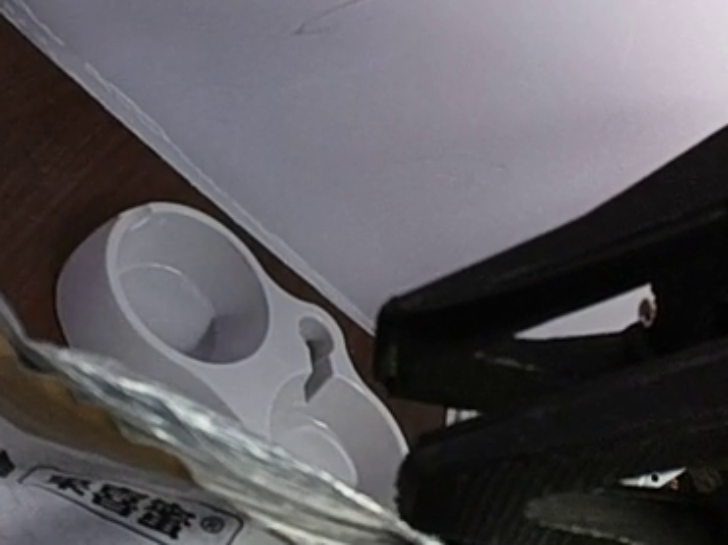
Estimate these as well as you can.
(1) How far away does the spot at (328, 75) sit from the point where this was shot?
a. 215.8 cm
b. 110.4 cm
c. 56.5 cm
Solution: c
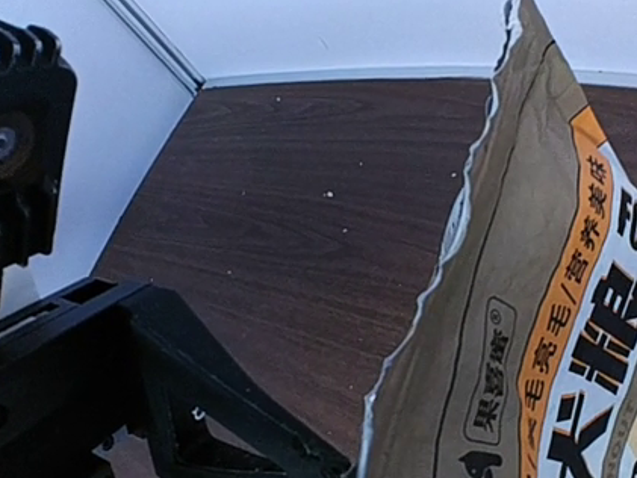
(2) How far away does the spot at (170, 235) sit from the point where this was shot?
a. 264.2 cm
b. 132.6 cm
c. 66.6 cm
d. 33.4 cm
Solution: c
